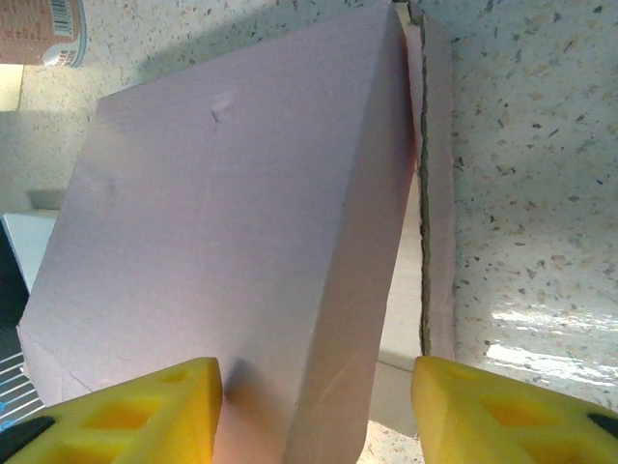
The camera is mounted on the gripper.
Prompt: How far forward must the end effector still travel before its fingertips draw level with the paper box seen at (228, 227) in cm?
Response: 3.7

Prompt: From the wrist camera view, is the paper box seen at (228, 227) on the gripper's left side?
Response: Yes

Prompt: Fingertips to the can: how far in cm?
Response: 29.3

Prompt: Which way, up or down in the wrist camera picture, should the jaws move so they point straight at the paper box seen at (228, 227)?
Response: up

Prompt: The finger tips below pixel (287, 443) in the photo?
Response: No

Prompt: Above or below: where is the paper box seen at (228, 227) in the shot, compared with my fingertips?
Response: Above

